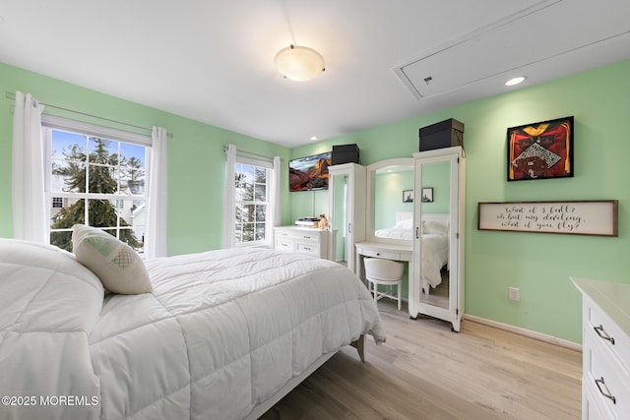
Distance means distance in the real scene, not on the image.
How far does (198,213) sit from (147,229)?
0.62m

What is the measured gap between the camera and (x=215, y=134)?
3.27 meters

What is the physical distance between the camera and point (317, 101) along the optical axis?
2535 millimetres

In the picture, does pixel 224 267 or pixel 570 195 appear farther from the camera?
pixel 570 195

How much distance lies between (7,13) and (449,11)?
2753mm

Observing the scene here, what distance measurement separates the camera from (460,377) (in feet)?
5.47

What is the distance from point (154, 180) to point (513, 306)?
4.13 metres

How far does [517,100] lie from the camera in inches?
89.2

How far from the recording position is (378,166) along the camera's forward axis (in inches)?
124

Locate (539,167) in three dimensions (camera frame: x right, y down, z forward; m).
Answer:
(2.12, -0.40, 2.14)

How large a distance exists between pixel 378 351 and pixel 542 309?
1642 millimetres

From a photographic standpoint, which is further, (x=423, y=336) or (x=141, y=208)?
(x=141, y=208)

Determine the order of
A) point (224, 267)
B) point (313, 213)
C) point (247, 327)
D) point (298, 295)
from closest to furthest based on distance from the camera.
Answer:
point (247, 327) → point (298, 295) → point (224, 267) → point (313, 213)

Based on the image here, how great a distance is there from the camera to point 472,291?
98.8 inches

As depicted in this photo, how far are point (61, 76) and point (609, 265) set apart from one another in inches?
199

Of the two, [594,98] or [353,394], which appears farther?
[594,98]

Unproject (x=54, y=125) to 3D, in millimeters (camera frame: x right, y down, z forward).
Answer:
(-2452, -797, 2143)

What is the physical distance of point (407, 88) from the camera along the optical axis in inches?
88.6

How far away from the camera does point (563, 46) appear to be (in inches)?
65.4

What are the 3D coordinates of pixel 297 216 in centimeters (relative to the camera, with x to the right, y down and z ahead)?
(-32, 13, 425)

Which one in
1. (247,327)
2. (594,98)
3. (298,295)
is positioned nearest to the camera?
(247,327)

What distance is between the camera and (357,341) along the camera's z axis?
6.00 ft

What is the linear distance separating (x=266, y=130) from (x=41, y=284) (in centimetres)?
304
